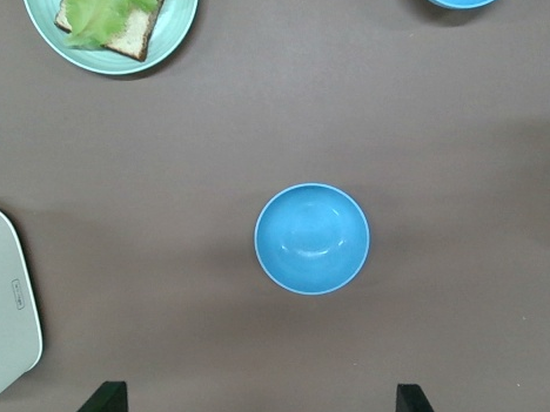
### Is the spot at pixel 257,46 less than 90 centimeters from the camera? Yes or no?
Yes.

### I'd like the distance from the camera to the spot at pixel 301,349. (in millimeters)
605 millimeters.

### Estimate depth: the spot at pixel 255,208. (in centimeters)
57.9 centimeters.

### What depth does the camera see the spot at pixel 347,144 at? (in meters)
0.562 meters.

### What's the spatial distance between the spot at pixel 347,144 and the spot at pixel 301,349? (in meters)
0.277 meters.

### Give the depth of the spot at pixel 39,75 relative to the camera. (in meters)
0.563 meters.

